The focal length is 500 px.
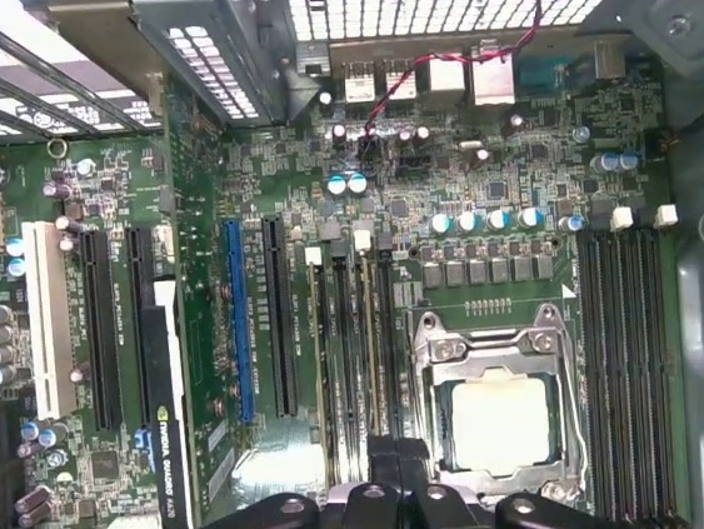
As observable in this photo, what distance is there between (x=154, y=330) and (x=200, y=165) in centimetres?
6.3

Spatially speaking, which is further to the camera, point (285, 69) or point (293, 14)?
point (285, 69)

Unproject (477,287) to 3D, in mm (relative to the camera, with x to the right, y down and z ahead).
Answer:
(58, 10, 228)

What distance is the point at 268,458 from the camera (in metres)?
0.228

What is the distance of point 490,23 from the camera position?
18.7cm

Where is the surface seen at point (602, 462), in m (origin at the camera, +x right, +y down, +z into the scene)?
(0.117, 0.092, 0.226)

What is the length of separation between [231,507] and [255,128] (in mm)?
175

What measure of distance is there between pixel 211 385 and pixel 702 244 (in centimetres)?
21.6

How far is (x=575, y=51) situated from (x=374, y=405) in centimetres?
18.0

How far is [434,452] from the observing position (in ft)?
0.737

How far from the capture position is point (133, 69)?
6.13 inches

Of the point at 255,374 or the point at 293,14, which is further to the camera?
the point at 255,374

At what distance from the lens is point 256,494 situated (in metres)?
0.227

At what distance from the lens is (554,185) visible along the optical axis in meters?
0.229

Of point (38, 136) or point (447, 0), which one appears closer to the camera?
point (447, 0)

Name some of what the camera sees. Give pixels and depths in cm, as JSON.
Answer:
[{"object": "CPU socket", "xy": [499, 425], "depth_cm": 22.2}]

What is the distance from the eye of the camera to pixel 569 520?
0.338ft

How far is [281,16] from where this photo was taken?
172 millimetres
